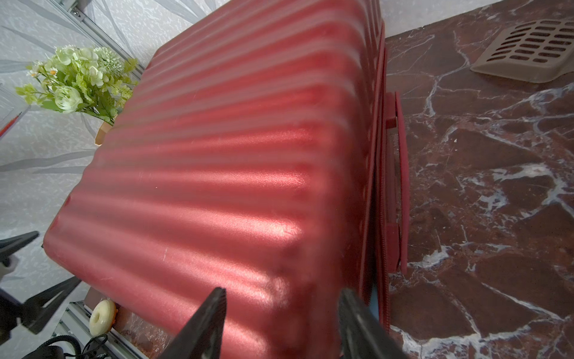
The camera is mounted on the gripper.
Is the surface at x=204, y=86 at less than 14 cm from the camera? nope
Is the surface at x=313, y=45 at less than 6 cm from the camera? nope
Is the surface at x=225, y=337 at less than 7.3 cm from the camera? nope
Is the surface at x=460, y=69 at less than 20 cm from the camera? nope
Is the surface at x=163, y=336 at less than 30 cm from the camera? nope
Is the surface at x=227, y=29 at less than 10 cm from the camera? nope
